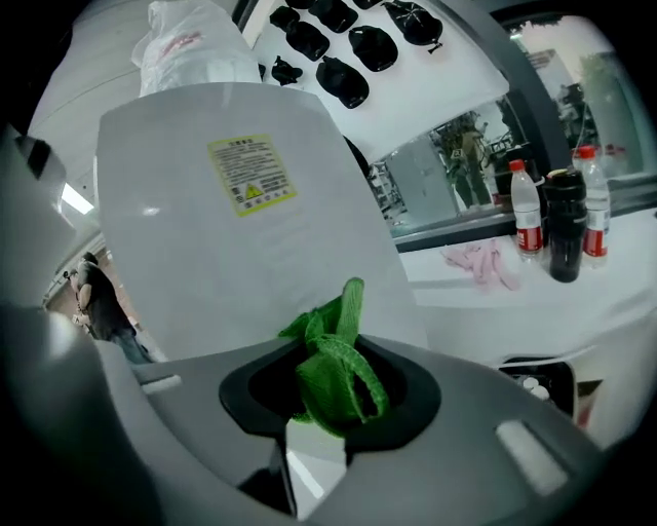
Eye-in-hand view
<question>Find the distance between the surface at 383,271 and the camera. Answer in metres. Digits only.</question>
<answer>0.195</answer>
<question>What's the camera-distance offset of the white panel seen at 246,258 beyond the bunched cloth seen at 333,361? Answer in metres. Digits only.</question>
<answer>0.022</answer>
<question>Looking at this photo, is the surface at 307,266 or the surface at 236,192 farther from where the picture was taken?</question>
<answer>surface at 307,266</answer>
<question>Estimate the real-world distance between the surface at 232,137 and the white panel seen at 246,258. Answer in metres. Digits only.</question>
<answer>0.102</answer>
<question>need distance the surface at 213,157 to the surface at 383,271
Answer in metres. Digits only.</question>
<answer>0.210</answer>
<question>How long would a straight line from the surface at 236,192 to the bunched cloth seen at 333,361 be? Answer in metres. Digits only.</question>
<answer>0.126</answer>
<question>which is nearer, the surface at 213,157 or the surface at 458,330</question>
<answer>surface at 213,157</answer>
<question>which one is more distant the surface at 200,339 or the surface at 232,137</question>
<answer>surface at 232,137</answer>
